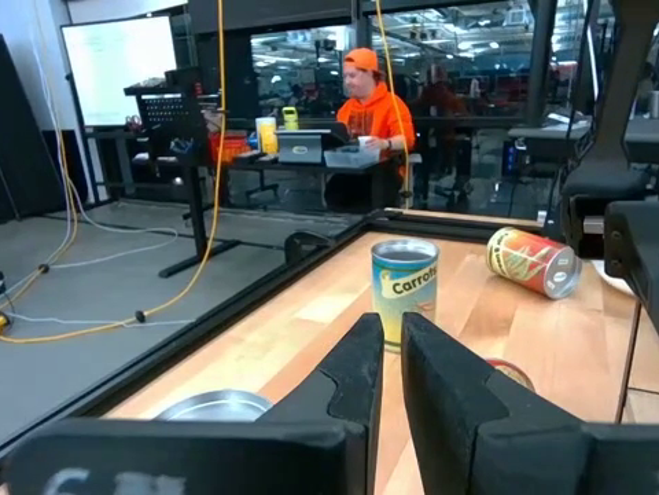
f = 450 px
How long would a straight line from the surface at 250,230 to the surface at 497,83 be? 7.5 feet
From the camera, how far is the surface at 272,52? 12.4 feet
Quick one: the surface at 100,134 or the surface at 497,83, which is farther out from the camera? The surface at 100,134
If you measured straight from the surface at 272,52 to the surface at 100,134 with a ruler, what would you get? 5.4 feet
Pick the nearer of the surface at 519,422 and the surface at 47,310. The surface at 519,422
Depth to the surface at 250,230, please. 12.6 feet
